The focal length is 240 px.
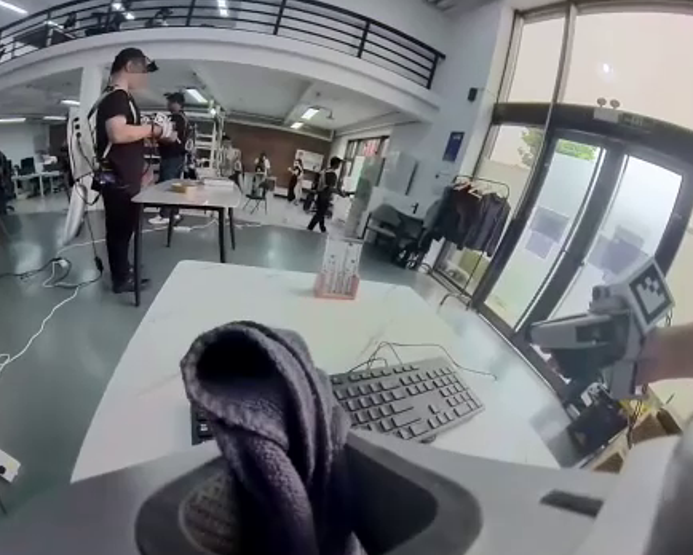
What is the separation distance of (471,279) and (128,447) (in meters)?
3.648

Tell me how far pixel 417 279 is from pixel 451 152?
1.965 metres

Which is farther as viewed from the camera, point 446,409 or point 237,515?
point 446,409

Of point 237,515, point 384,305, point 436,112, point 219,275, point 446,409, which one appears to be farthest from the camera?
point 436,112

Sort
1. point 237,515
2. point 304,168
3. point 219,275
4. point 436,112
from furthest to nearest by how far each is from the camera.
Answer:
1. point 304,168
2. point 436,112
3. point 219,275
4. point 237,515

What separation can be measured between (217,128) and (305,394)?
161.43 inches

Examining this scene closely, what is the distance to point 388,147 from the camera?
4.717 m

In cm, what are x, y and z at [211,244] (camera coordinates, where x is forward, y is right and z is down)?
(243.8, -148.5, -40.9)

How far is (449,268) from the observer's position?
368.6 centimetres

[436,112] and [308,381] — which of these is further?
[436,112]

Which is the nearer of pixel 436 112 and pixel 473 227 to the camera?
pixel 473 227

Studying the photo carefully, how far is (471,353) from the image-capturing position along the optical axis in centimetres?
53.3

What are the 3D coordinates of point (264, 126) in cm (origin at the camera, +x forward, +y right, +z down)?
(481.4, -167.6, -341.3)

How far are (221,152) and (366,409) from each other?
4.164 metres

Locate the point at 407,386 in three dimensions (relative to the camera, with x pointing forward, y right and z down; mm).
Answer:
(341, 97, 162)

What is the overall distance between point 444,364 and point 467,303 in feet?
10.018

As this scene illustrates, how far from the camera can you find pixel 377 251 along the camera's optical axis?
13.381ft

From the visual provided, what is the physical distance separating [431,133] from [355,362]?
14.527 feet

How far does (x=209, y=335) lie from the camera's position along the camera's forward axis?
6.8cm

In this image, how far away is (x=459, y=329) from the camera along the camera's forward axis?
2.426 metres

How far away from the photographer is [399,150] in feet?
14.484

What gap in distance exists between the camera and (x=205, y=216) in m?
3.328

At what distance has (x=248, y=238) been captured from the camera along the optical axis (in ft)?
9.816
